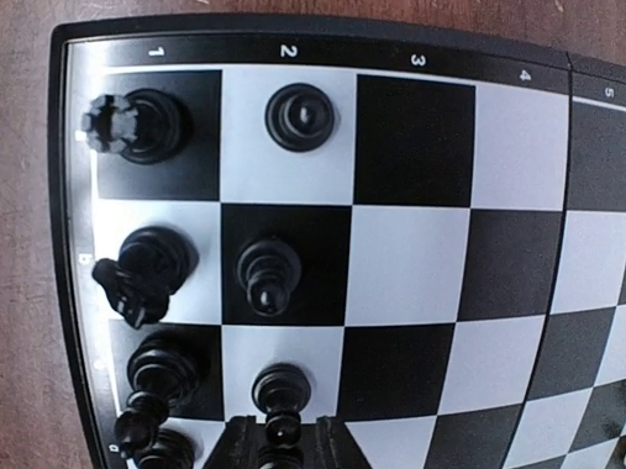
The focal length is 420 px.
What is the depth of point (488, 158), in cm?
9.8
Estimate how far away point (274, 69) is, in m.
0.094
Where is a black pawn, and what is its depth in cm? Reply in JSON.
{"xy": [268, 264], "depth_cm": 9.2}
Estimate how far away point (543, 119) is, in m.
0.096
